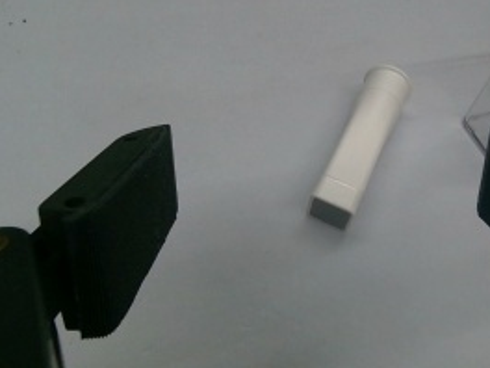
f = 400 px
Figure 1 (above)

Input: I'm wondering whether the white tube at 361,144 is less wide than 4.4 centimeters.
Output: yep
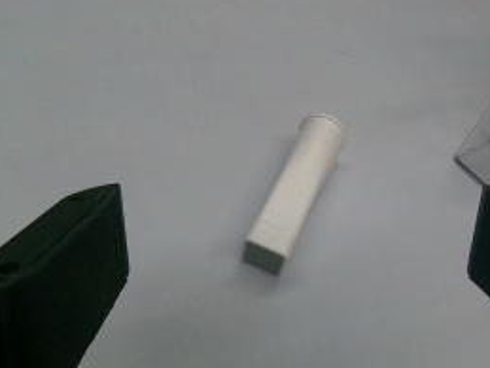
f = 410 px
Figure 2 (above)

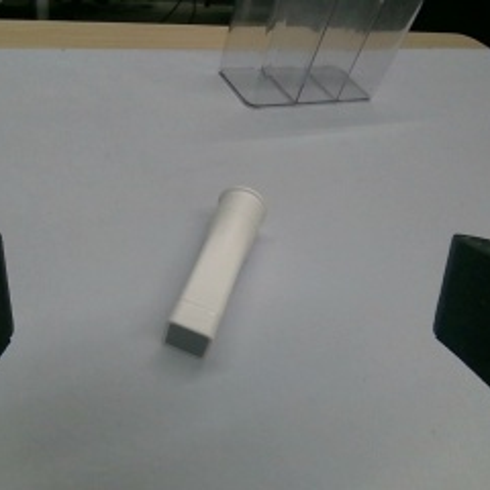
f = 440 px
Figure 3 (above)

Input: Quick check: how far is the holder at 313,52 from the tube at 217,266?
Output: 22 centimeters
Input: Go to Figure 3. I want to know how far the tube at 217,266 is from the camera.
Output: 20 centimeters
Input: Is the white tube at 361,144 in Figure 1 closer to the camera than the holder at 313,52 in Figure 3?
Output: yep
